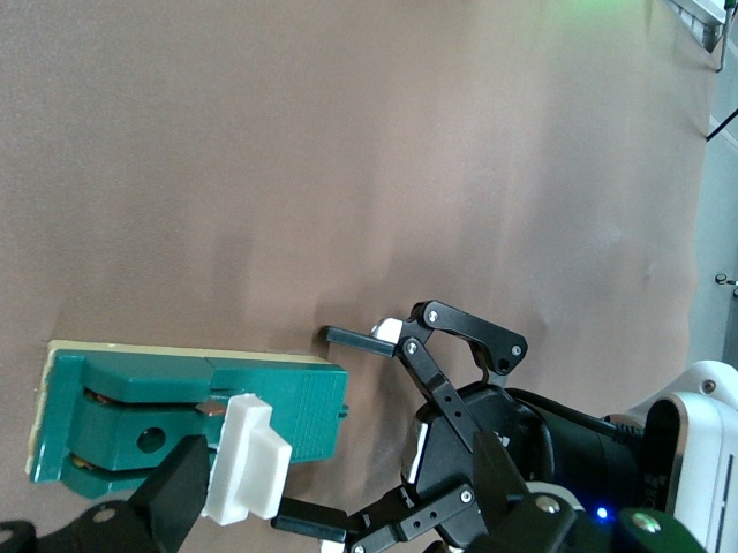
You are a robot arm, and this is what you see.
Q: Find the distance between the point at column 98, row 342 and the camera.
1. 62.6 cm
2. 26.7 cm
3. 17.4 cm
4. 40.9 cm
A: 3
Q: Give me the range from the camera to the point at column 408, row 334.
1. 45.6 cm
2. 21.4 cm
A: 2
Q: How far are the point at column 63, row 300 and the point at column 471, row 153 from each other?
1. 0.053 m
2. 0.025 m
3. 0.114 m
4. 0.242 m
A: 4
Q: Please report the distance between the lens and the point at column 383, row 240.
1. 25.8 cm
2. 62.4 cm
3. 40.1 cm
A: 1
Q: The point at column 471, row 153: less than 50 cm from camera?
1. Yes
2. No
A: 1
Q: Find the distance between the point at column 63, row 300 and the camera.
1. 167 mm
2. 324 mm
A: 1
